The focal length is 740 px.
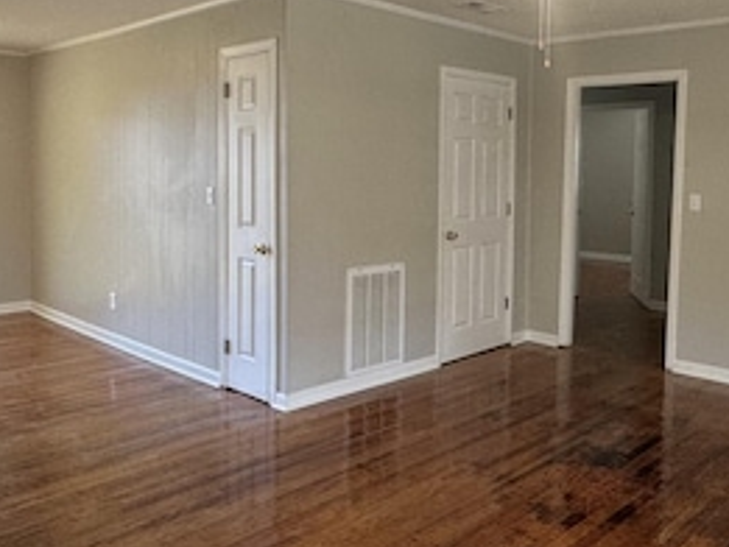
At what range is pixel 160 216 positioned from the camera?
17.3 ft

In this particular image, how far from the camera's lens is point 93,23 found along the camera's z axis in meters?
5.26

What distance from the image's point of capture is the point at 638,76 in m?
5.37

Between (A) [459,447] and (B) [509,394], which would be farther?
(B) [509,394]

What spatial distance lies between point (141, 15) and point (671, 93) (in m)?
5.17

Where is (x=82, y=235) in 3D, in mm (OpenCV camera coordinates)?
(-2441, -356, 6268)

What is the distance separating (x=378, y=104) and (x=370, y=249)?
0.95 metres

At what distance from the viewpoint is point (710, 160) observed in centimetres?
506

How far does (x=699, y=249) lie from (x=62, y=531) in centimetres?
431

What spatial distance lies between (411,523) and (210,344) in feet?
7.40

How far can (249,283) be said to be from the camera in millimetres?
4556

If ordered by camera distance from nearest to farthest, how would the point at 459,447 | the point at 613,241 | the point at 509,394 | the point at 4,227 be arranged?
the point at 459,447, the point at 509,394, the point at 4,227, the point at 613,241

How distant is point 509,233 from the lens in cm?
592

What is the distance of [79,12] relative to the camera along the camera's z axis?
4850 millimetres

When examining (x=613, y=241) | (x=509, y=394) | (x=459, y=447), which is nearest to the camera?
(x=459, y=447)

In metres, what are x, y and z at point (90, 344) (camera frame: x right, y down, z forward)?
(-2.23, 0.54, 5.97)

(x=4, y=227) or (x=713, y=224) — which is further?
(x=4, y=227)

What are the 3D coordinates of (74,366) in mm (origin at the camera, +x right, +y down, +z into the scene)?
(-2095, 641, 5310)

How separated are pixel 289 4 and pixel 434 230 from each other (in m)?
1.93

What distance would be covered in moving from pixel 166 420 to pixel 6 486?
3.34ft

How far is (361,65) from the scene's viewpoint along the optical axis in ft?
14.9

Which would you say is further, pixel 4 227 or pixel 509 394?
pixel 4 227

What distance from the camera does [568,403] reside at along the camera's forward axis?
467cm
